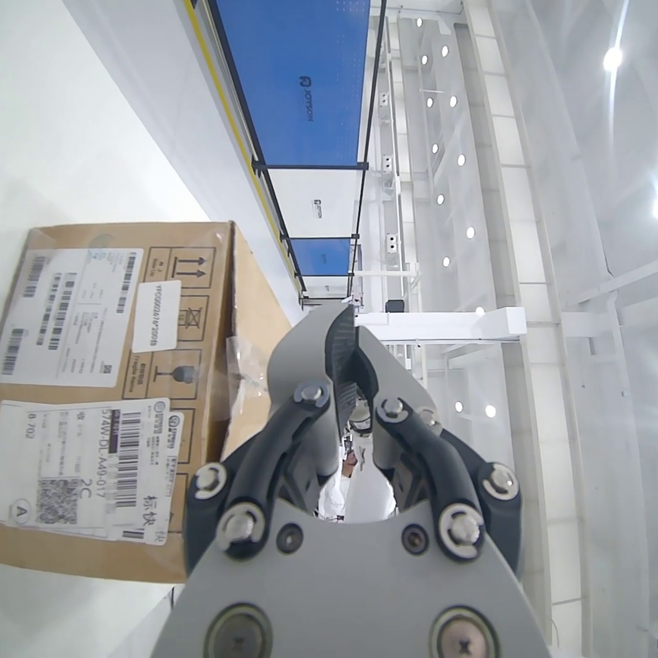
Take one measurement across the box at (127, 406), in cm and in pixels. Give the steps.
Actual size ≈ 22.3 cm
Endpoints: (93, 576), (164, 224)
Apparent size = √((164 − 93)² + (576 − 224)²) = 359 px
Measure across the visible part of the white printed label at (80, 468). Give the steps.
Actual size ≈ 7.4 cm
Endpoints: (72, 534), (90, 403)
Apparent size = √((90 − 72)² + (534 − 403)²) = 132 px
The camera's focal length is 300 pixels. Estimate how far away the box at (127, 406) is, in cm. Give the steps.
Distance = focal length × actual size / apparent size = 300 × 22.3 / 359 = 18.6 cm
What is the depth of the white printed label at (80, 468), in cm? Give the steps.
Distance = focal length × actual size / apparent size = 300 × 7.4 / 132 = 16.8 cm
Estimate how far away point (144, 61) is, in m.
1.27
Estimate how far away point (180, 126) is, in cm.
163.3
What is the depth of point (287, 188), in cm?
328.5
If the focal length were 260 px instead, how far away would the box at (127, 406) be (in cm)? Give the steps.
Distance = focal length × actual size / apparent size = 260 × 22.3 / 359 = 16.2 cm
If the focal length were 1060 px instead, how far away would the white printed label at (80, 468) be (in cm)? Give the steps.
Distance = focal length × actual size / apparent size = 1060 × 7.4 / 132 = 59.4 cm
